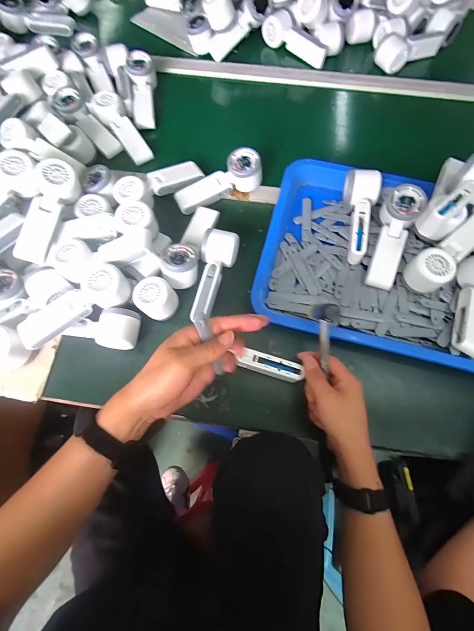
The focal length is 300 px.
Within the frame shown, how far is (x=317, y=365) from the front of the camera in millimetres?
415

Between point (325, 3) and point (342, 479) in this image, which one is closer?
point (342, 479)

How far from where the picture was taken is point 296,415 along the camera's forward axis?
0.45 meters

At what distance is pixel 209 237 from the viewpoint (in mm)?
490

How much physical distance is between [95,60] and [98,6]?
0.48 meters

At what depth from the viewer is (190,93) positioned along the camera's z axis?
79.8cm

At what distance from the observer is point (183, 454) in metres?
1.17

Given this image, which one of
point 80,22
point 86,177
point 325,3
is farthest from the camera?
point 80,22

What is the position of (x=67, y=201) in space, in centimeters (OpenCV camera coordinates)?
(-28.2, -19.0, 50.2)

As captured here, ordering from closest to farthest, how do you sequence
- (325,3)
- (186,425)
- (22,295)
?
(22,295) < (325,3) < (186,425)

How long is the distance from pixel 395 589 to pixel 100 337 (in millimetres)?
481

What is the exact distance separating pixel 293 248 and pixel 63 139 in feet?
1.50

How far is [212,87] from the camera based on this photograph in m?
0.82

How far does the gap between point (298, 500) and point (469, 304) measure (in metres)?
0.37

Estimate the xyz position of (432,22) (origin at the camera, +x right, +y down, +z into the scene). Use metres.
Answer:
(0.475, -0.713, 0.731)

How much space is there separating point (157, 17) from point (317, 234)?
80.9 cm

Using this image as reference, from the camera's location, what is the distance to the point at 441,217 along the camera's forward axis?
413 millimetres

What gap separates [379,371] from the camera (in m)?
0.46

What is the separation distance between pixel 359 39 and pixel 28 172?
2.652 feet

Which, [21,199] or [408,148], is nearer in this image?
[21,199]

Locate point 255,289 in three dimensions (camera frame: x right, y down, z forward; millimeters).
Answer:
(30, -42, 485)

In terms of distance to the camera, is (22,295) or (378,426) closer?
(378,426)

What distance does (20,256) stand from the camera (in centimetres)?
47.4
